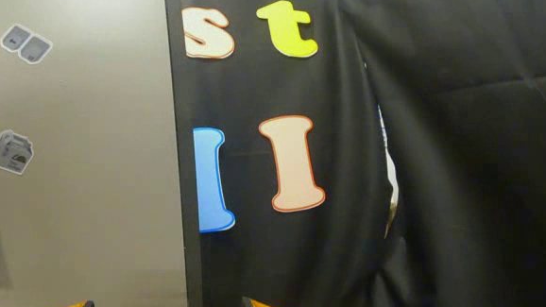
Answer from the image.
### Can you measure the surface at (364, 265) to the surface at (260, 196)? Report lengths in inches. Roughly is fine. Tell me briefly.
Somewhere around 19 inches.

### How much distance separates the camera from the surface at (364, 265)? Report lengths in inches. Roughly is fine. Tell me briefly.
Looks like 38 inches.

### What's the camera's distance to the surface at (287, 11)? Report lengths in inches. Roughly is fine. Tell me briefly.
41 inches.

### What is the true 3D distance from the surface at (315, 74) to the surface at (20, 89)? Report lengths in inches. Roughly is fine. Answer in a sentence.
I'd say 37 inches.

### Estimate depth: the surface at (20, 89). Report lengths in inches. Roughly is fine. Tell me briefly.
Roughly 8 inches from the viewpoint.

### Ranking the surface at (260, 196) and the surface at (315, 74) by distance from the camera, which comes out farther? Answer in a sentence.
The more distant is the surface at (315, 74).

